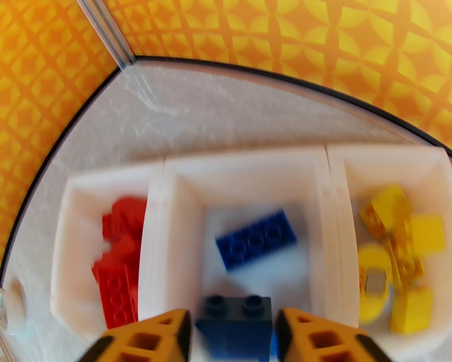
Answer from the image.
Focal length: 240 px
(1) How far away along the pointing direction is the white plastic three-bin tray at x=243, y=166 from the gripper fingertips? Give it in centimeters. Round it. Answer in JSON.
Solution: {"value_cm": 10}
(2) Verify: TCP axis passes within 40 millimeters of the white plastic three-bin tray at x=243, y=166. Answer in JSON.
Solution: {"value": true}
